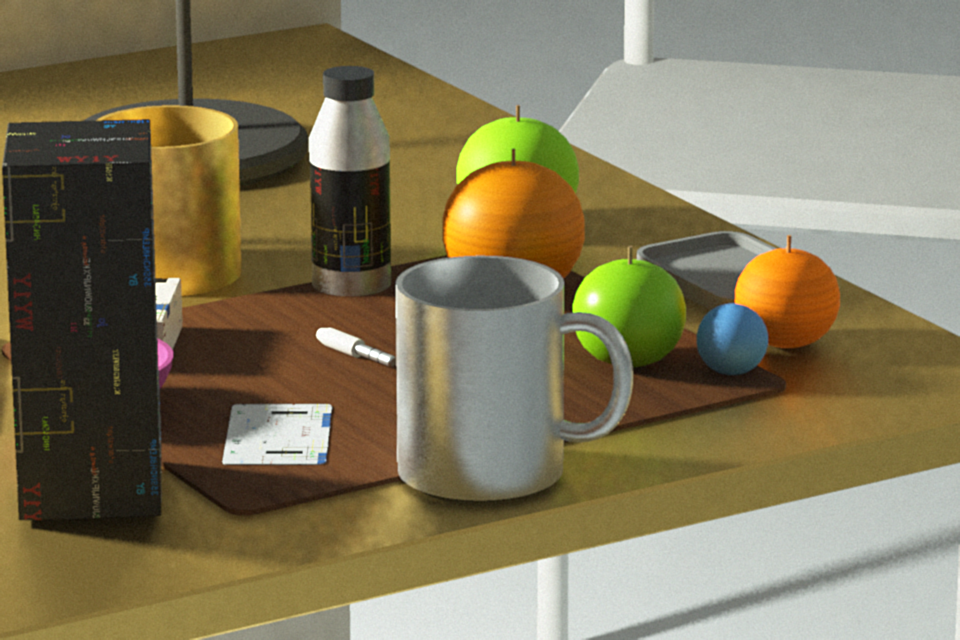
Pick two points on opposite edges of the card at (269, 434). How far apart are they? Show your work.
Physical size ~ 5.4 cm
Endpoints: (227, 434), (328, 434)
Size in pixels = 328 - 227 = 101 px
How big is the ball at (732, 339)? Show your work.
Physical size ~ 3.9 cm
Endpoints: (732, 303), (732, 374)
Size in pixels = 374 - 303 = 71 px
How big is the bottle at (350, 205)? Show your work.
Physical size ~ 13.5 cm
Endpoints: (350, 66), (350, 295)
Size in pixels = 295 - 66 = 229 px
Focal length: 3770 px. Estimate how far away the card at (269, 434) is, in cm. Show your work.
Distance = focal length * physical size / size in pixels = 3770 * 5.4 / 101 = 201.6 cm
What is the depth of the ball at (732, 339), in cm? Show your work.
Distance = focal length * physical size / size in pixels = 3770 * 3.9 / 71 = 207.1 cm
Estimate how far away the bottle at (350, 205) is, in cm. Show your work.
Distance = focal length * physical size / size in pixels = 3770 * 13.5 / 229 = 222.2 cm
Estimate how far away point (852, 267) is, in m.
4.477
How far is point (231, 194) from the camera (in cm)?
224.3
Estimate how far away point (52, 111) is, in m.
2.598
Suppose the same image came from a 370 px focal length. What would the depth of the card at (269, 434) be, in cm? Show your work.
Distance = focal length * physical size / size in pixels = 370 * 5.4 / 101 = 19.8 cm
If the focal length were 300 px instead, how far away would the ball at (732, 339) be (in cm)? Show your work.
Distance = focal length * physical size / size in pixels = 300 * 3.9 / 71 = 16.5 cm
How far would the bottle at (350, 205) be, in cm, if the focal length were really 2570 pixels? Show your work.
Distance = focal length * physical size / size in pixels = 2570 * 13.5 / 229 = 151.5 cm
